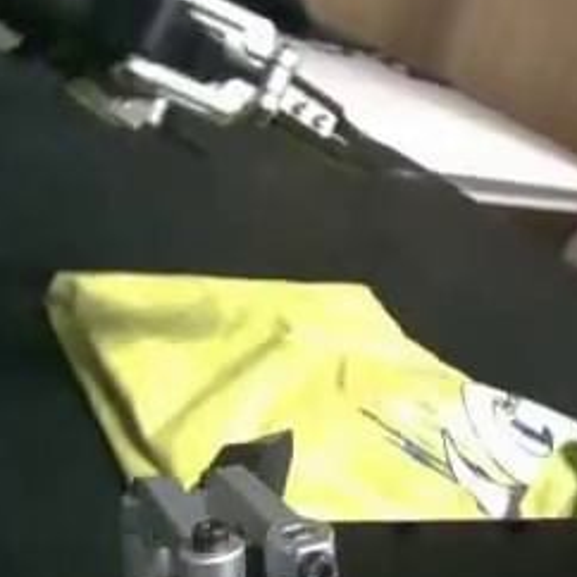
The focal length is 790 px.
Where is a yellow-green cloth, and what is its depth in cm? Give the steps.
Position in the image: (218, 361)
Opposite edges: (84, 389), (556, 412)
Size in pixels = √((556 - 84)² + (412 - 389)²) = 473 px
Real size ≈ 24.7 cm
Distance = focal length · real size / size in pixels = 790 · 24.7 / 473 = 41.3 cm
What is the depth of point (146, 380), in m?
0.344
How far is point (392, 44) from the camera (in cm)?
238.6
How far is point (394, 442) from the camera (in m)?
0.364
